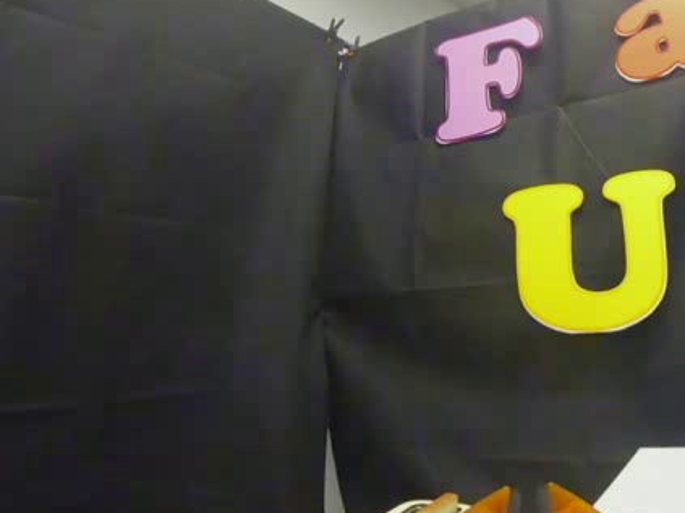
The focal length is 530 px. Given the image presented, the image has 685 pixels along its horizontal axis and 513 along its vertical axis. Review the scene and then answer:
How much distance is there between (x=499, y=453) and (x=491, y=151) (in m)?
0.713

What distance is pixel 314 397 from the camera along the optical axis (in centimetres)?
118.0

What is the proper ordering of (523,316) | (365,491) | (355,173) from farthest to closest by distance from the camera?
1. (355,173)
2. (365,491)
3. (523,316)

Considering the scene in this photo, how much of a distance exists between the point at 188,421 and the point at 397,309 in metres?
0.519

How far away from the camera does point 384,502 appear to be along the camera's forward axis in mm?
1076

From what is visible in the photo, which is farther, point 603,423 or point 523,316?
point 523,316

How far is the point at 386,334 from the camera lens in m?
1.144

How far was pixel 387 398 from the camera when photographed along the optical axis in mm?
1111

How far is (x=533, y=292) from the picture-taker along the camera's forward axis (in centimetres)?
93.1

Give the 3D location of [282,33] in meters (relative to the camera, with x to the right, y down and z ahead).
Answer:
(-0.205, -0.665, 1.300)

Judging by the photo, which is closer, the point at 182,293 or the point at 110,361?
the point at 110,361

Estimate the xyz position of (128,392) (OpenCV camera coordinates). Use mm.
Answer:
(-411, 263, 889)

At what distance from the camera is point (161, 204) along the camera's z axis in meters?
1.003

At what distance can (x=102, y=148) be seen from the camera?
0.920 meters

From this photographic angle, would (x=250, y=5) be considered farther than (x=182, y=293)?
Yes

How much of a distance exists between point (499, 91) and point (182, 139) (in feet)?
2.292

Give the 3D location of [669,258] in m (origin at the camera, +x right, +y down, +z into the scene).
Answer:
(0.543, -0.002, 0.767)

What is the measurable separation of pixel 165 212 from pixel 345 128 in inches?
23.29

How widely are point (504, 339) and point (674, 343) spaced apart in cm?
32.2

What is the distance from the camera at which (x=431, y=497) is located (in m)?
0.994

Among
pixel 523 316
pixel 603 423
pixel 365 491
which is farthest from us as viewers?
pixel 365 491

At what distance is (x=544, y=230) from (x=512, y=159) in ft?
0.664

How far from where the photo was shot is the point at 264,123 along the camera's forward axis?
3.985 feet
